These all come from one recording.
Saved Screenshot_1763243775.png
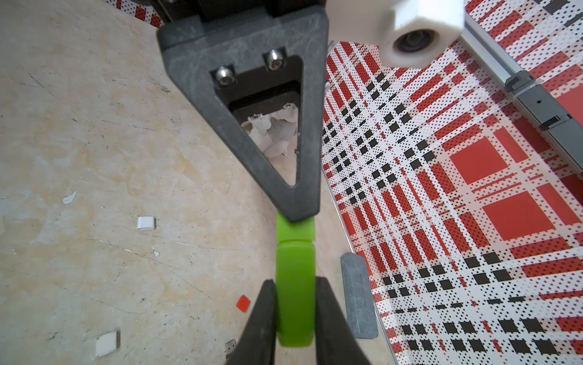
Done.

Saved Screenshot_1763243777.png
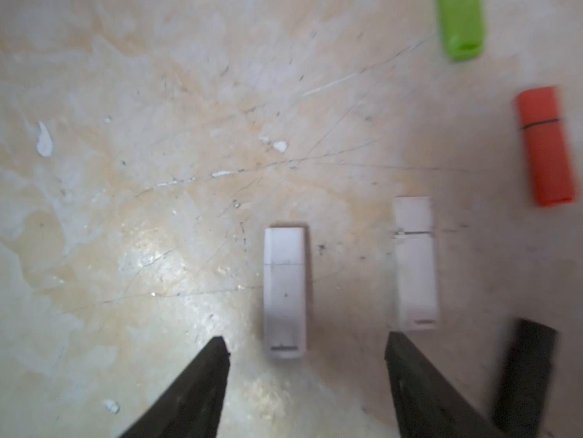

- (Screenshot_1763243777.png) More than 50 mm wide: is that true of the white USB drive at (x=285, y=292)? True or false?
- false
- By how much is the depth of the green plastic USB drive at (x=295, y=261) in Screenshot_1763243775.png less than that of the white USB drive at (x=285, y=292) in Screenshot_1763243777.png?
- 33 mm
